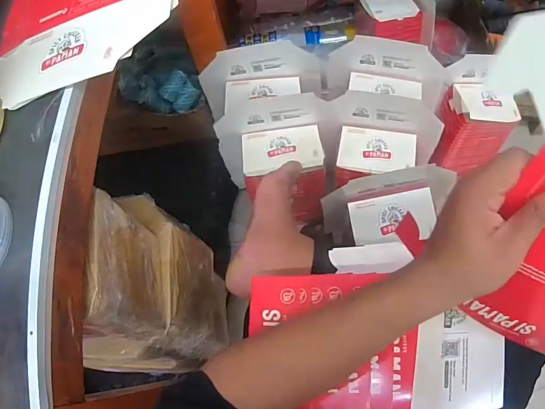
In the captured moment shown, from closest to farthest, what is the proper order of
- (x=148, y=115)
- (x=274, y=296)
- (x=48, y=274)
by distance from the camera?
(x=48, y=274)
(x=274, y=296)
(x=148, y=115)

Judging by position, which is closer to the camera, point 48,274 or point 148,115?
point 48,274

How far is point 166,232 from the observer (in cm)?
64.4

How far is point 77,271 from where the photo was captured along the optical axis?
15.47 inches

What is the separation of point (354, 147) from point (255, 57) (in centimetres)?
30.6

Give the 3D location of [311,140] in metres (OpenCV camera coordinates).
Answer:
(0.086, -0.141, 0.860)

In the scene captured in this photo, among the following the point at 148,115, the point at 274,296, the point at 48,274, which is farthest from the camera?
the point at 148,115

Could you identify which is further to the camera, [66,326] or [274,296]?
[274,296]

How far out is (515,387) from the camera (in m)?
0.415

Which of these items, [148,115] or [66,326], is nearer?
[66,326]

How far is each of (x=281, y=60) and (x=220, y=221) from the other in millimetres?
468

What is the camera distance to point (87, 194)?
1.418ft

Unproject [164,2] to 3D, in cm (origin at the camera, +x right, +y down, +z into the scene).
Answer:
(-13.2, -23.3, 40.5)

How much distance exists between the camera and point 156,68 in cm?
95.6

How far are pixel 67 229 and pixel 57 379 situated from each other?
0.510 ft

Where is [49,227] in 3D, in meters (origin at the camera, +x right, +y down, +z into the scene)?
(-0.219, 0.024, 0.340)

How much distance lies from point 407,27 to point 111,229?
2.431 feet

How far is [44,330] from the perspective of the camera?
0.311 m

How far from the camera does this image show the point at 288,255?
574 mm

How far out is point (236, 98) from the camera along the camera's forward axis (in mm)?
876

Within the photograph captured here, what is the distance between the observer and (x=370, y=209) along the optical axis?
784mm

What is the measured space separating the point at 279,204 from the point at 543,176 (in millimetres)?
432

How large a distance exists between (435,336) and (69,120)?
513 millimetres
